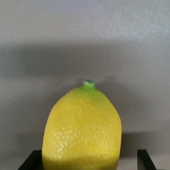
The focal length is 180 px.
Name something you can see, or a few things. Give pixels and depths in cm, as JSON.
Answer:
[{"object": "lemon", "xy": [82, 138], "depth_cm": 11.4}]

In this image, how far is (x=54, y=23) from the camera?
151 mm

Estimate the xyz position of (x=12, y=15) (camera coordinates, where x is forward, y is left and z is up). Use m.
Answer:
(0.153, 0.059, 0.057)

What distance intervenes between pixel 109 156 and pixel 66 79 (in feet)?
0.242

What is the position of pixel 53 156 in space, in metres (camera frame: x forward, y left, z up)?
(0.119, 0.020, -0.047)

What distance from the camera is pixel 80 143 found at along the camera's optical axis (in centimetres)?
11.4

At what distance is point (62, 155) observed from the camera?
116mm

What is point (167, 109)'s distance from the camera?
15.5 cm

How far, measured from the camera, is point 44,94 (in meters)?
0.164

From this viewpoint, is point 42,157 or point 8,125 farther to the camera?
point 8,125

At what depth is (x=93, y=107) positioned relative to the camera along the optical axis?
12.5 centimetres

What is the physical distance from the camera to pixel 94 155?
4.50 inches

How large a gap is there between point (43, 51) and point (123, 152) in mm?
119

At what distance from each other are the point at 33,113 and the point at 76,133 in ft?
0.224

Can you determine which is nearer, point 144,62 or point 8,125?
point 144,62

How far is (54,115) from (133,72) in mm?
75

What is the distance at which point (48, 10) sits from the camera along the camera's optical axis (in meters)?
0.149
